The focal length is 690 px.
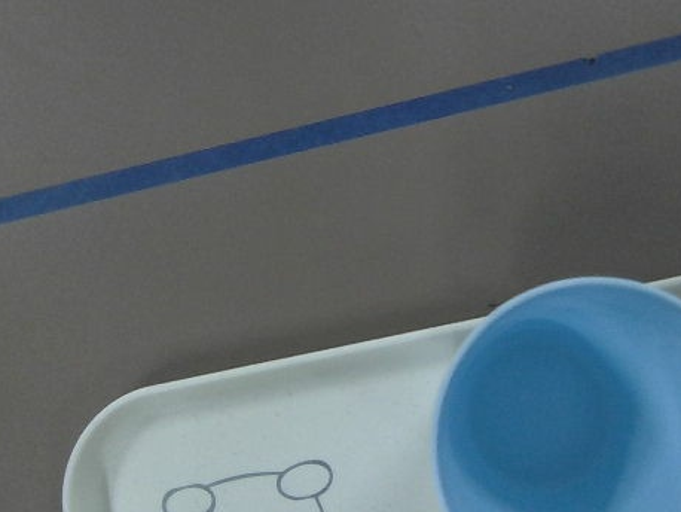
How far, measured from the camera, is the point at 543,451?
0.231 m

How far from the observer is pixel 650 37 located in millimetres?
254

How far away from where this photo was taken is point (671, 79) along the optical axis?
0.251 meters

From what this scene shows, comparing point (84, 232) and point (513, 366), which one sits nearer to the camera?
point (513, 366)

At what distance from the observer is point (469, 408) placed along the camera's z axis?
0.235 meters

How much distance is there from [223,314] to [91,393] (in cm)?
5.5

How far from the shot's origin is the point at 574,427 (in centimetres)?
23.1

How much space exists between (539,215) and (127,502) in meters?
0.178

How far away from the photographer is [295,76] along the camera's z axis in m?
0.267

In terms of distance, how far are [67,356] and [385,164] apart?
5.39 inches

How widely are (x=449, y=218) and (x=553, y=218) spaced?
38 millimetres

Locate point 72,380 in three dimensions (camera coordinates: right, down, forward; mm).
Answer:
(-98, 45, 258)

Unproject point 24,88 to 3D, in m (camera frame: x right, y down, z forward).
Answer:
(-0.125, -0.067, 0.277)

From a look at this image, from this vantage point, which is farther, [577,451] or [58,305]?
[58,305]

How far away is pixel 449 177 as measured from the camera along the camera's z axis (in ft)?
0.835

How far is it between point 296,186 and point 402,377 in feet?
0.263

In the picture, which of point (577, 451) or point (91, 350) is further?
point (91, 350)

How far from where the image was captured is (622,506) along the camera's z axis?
202 mm

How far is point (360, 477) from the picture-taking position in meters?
0.241

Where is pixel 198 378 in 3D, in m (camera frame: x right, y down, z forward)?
(-0.049, 0.043, 0.245)

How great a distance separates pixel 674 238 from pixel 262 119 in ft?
0.518
